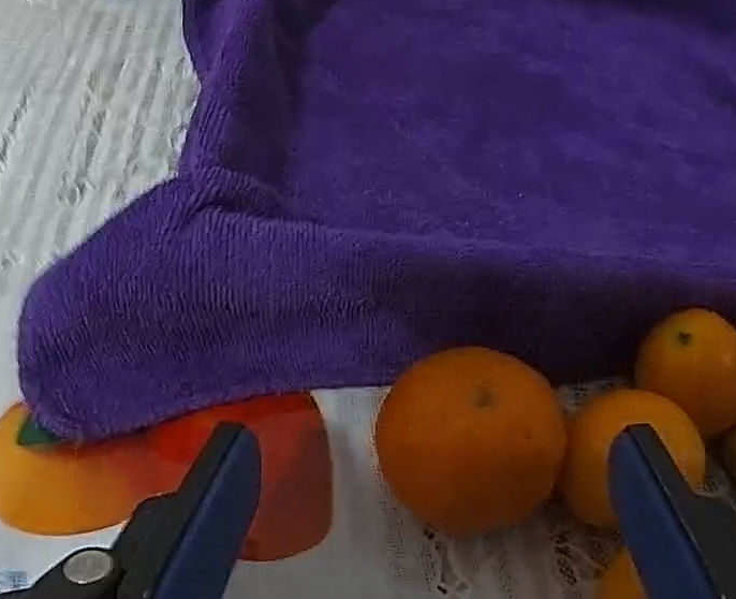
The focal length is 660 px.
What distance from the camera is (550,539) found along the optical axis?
0.473 feet

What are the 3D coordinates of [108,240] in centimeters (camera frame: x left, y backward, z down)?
(5.7, -13.6, -1.2)

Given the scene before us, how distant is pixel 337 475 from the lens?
0.148m

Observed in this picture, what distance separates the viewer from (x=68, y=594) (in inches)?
2.81

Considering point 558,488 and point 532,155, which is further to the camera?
point 532,155

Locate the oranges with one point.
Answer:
(663, 423)

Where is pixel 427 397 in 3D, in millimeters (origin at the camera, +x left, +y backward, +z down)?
(-12, -133, 20)

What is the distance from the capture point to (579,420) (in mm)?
141

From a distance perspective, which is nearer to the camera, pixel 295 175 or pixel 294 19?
pixel 295 175

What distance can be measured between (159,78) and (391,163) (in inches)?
3.70

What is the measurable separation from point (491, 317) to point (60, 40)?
204mm

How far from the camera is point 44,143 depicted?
0.197 m

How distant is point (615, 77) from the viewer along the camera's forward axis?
257 millimetres

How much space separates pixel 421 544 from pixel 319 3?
0.682ft

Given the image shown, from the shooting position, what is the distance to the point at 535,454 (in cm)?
12.9

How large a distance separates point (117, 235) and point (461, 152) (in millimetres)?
120

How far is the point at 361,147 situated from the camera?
208 millimetres

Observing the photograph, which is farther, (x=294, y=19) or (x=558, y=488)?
(x=294, y=19)
